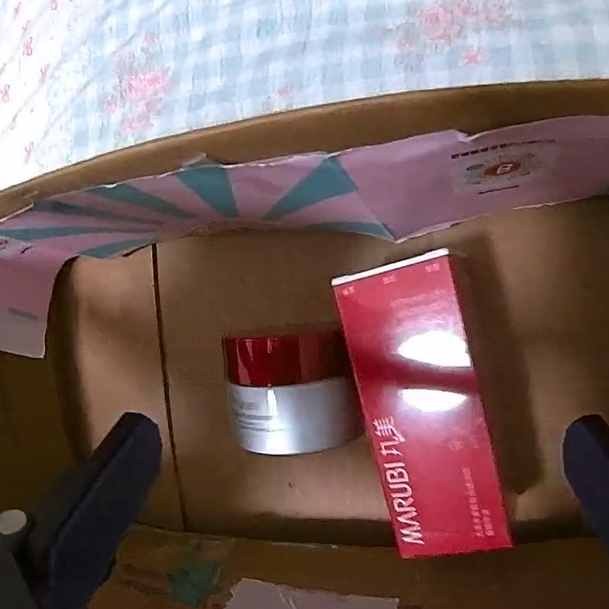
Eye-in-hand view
Is the cardboard box at [421, 396] too wide to fit in a gripper that opens to 8 centimeters? Answer yes or no. no
Compared with the small jar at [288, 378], is the cardboard box at [421, 396] further right or left in the photo? right
